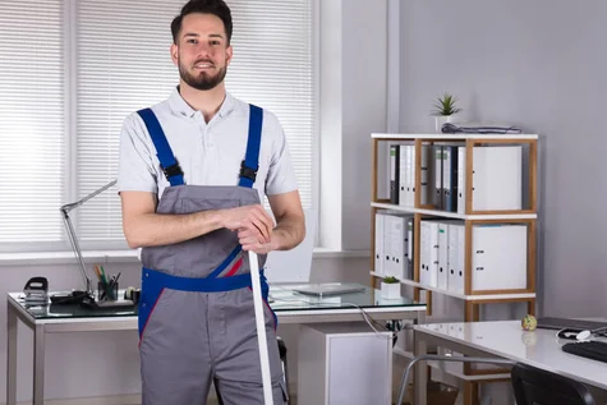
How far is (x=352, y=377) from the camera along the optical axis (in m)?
4.74

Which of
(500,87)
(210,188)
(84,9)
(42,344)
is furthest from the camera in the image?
(84,9)

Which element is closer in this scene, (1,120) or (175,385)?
(175,385)

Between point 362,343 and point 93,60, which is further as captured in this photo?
point 93,60

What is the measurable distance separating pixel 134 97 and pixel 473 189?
2.41 meters

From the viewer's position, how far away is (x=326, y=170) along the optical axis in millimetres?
6907

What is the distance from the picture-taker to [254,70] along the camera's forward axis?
22.5 ft

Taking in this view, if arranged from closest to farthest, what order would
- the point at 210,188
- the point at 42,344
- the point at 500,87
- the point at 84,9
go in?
the point at 210,188 < the point at 42,344 < the point at 500,87 < the point at 84,9

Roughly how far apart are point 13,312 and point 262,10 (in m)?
2.73

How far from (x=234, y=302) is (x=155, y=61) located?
398 centimetres

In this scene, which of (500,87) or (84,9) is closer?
(500,87)

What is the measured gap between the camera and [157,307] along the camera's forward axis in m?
2.83

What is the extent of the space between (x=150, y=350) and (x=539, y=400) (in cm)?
107

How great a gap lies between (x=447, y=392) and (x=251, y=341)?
2.90 meters

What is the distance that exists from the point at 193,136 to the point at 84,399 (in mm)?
3698

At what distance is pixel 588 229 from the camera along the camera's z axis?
4732 millimetres

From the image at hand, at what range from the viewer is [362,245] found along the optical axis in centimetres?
673

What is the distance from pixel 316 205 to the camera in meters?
7.04

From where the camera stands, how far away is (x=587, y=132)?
15.6ft

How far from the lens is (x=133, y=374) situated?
6264mm

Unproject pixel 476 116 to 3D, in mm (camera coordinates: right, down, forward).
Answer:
(877, -436, 5655)

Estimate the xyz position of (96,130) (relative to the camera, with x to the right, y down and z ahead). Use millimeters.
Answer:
(-1199, -415, 6488)

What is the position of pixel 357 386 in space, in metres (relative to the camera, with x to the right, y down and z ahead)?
(0.23, 0.79, 4.75)
